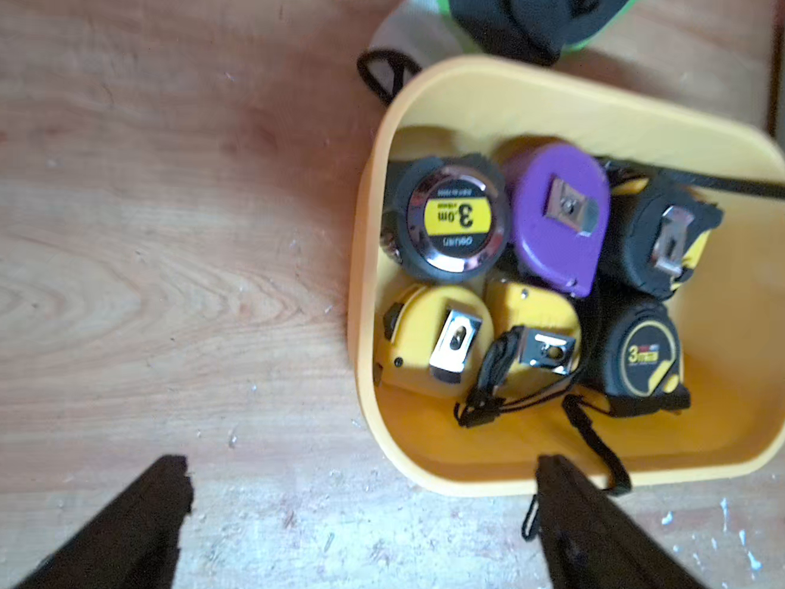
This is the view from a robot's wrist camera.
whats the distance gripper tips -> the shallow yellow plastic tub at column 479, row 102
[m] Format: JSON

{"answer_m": 0.165}

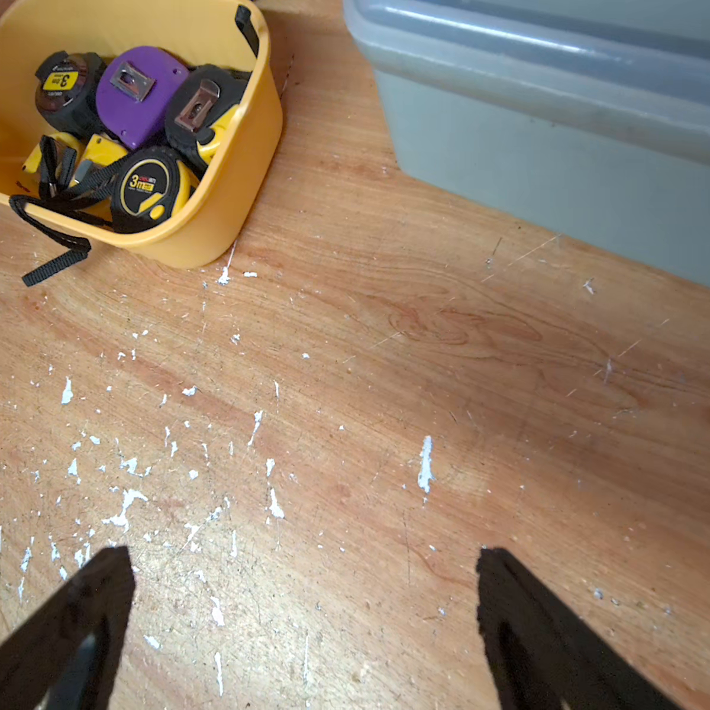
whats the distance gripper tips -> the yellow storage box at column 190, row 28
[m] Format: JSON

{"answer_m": 0.343}

